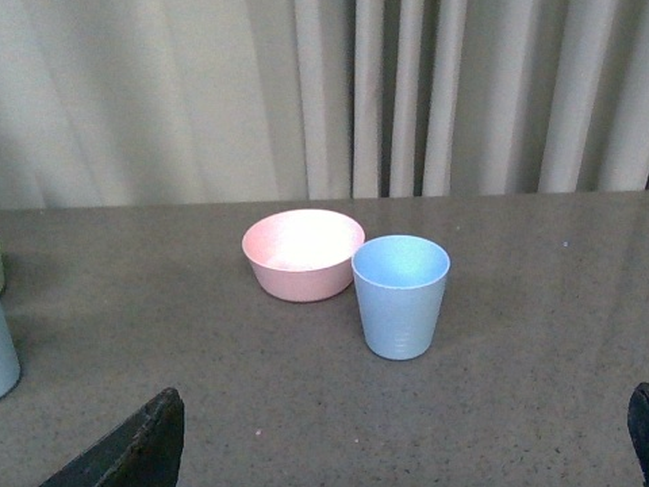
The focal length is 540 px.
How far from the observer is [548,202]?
2.218ft

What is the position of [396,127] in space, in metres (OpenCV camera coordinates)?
(0.089, -0.140, 0.661)

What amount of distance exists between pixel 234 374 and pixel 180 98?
0.370 metres

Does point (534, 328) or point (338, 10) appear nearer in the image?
point (534, 328)

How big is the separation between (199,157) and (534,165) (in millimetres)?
440

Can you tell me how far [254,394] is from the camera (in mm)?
412

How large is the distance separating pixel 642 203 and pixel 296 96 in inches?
17.84

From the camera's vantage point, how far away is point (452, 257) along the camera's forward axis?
0.572 metres

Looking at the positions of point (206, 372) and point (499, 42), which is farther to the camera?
point (499, 42)

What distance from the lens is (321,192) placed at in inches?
27.70

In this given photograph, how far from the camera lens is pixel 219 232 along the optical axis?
25.45 inches

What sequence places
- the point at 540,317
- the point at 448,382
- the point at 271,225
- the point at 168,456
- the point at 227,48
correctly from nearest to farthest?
the point at 168,456 → the point at 448,382 → the point at 540,317 → the point at 271,225 → the point at 227,48

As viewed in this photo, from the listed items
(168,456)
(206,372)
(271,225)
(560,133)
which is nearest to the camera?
(168,456)

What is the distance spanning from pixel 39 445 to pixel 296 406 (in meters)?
0.182

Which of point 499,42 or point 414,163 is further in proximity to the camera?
point 414,163

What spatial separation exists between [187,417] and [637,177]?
0.620 metres

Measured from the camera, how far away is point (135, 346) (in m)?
0.471

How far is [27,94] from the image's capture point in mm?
667

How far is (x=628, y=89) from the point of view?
0.634m

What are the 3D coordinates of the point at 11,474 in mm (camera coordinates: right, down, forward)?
(-210, 155, 364)

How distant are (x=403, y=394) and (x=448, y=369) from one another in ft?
0.152

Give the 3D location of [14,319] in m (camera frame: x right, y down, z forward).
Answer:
(-0.291, 0.073, 0.519)

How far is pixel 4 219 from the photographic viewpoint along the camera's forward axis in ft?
2.312
